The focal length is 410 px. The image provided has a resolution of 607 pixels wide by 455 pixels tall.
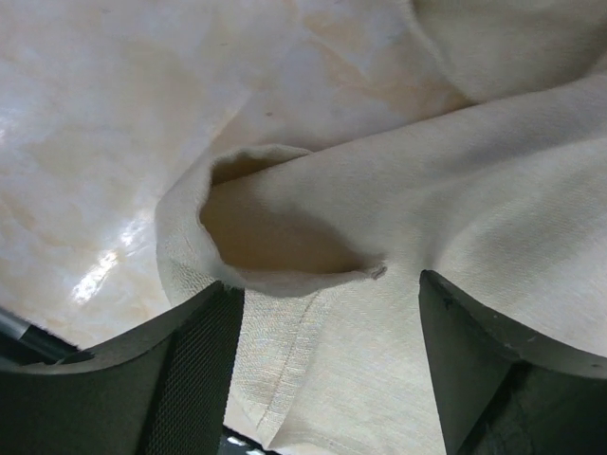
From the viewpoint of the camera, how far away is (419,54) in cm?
12.4

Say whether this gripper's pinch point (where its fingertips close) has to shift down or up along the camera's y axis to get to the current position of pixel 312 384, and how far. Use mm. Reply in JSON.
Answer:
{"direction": "down", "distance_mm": 63}

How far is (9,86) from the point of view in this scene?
0.14 meters

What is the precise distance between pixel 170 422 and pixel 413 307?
123 millimetres

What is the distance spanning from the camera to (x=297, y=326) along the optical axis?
18.5 cm

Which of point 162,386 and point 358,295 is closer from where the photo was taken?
point 162,386

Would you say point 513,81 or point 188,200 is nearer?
point 513,81

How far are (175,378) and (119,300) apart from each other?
12.2 cm

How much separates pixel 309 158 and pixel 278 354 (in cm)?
9.9

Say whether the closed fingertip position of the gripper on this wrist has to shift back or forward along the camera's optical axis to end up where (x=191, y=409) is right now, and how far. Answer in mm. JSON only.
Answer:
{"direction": "back", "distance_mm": 54}

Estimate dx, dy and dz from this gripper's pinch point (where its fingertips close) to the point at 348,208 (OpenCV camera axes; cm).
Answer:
(0.6, -2.6, 0.0)

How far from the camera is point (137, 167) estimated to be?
154 mm

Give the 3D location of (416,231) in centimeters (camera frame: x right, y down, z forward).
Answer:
(4.4, 0.2, 15.6)

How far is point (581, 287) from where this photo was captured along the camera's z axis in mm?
163

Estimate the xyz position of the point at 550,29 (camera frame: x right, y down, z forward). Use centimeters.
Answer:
(7.4, -5.9, 11.6)

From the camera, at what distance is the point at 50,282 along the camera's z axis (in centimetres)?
19.1

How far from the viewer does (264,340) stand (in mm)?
187

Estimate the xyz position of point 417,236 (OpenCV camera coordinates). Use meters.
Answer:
(0.045, 0.004, 0.158)

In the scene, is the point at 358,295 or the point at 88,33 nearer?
the point at 88,33

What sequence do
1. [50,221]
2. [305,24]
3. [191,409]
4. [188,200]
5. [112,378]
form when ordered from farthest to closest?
[50,221] > [188,200] > [305,24] > [191,409] > [112,378]

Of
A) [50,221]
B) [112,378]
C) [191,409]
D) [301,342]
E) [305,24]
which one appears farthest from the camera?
[301,342]

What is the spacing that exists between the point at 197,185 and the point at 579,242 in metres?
0.15

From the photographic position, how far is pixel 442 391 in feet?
0.37

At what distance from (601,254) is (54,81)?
20.9 centimetres

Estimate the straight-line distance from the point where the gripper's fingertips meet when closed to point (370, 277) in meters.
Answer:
0.03

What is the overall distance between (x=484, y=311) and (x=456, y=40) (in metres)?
0.08

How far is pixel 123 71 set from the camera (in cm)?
13.6
